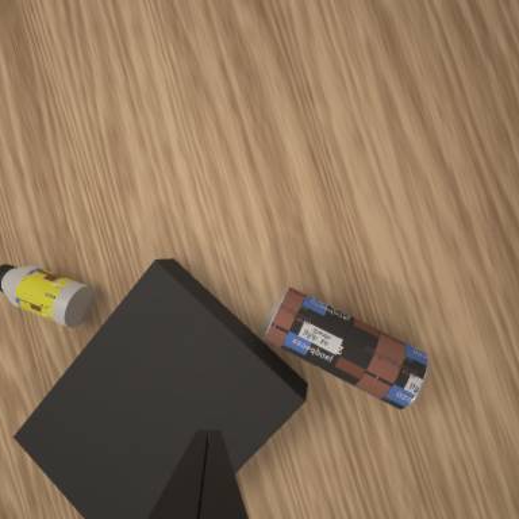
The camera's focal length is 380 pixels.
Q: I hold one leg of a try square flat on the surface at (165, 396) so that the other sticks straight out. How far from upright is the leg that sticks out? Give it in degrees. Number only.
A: 0
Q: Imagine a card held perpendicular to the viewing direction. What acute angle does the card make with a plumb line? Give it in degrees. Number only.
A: 80
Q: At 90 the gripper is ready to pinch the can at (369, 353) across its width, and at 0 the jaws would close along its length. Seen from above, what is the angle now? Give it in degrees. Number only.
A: 25
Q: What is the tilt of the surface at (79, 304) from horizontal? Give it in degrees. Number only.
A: 90
